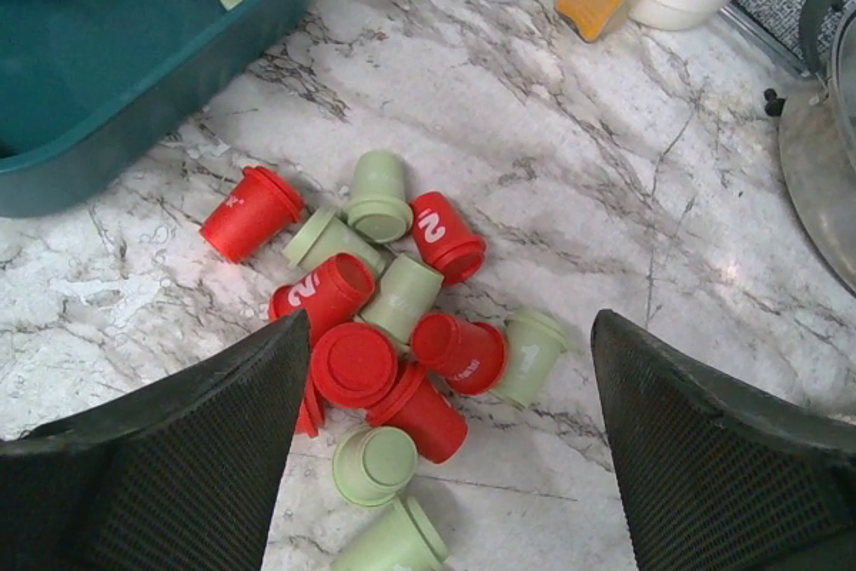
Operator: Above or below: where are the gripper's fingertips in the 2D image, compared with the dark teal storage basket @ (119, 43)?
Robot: Below
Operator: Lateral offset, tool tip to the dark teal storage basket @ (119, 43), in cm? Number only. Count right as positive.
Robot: -17.6
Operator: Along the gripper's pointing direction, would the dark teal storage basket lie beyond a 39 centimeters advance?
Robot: Nope
